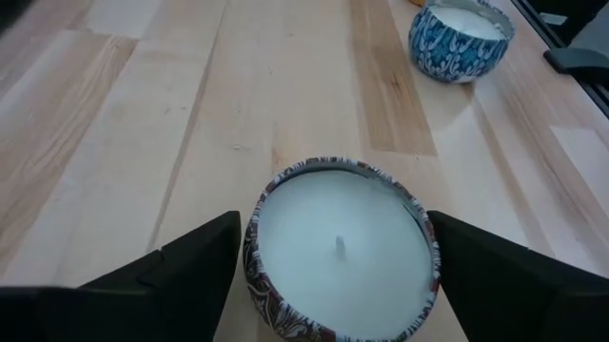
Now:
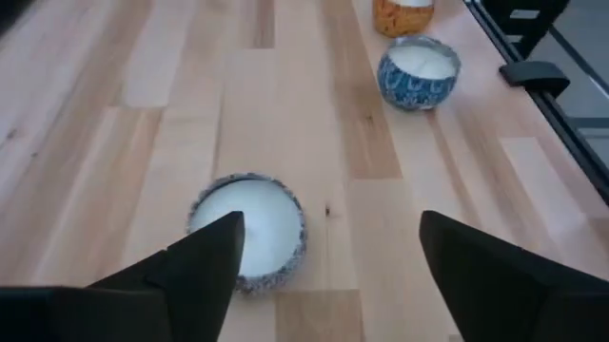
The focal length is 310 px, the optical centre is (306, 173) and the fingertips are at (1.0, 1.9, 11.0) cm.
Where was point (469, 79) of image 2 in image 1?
[511, 60]
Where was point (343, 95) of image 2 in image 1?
[363, 54]
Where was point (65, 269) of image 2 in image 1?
out of view
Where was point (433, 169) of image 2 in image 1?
[474, 151]
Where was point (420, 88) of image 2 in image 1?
[465, 50]
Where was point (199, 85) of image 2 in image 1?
[189, 22]
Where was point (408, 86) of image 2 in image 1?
[451, 47]
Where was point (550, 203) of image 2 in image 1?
out of view
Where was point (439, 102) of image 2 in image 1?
[482, 74]
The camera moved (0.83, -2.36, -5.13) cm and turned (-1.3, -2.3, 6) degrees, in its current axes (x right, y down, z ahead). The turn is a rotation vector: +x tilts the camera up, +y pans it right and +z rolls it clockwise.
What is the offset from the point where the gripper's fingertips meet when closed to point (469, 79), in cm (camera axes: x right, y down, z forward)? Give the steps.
In image 1: (511, 60)
Lens distortion: small
With the camera's turn undone = (511, 60) rotated by (1.3, 2.3, -6) degrees = (517, 26)
Shift in y = 26 − 79 = -53 px
Pixels from centre = 26 − 173 = -147 px
Depth = (focal length × move down − pixels from centre × move ahead) ÷ shift = (310 × (-2.36) − (-147) × (-5.13)) ÷ (-53) = (-731.6 − 754.11) ÷ (-53) = -1485.71 ÷ (-53) = 28.0 cm
Right of the camera ≈ 14.9 cm
Down from the camera ≈ -8.7 cm
From the fingertips = (right, down, depth) − fingertips = (14.9, -8.7, 28.0) − (1.0, 1.9, 11.0) = (13.9, -10.6, 17.0) cm
Between the fingers? no
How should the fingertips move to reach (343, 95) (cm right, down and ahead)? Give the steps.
In image 1: (363, 54)
Lens distortion: small
With the camera's turn undone = (363, 54) rotated by (1.3, 2.3, -6) degrees = (363, 39)
Shift in y = 39 − 95 = -56 px
Pixels from centre = 39 − 173 = -134 px
Depth = (focal length × move down − pixels from centre × move ahead) ÷ shift = (310 × (-2.36) − (-134) × (-5.13)) ÷ (-56) = (-731.6 − 687.42) ÷ (-56) = -1419.02 ÷ (-56) = 25.3 cm
Right of the camera = (x − centre x) × depth ÷ focal length = (343 − 306) × 25.3 ÷ 310 = 3.0 cm
Down from the camera = (y − centre y) × depth ÷ focal length = (95 − 173) × 25.3 ÷ 310 = -6.4 cm
From the fingertips = (right, down, depth) − fingertips = (3.0, -6.4, 25.3) − (1.0, 1.9, 11.0) = (2.0, -8.3, 14.3) cm
Between the fingers? no
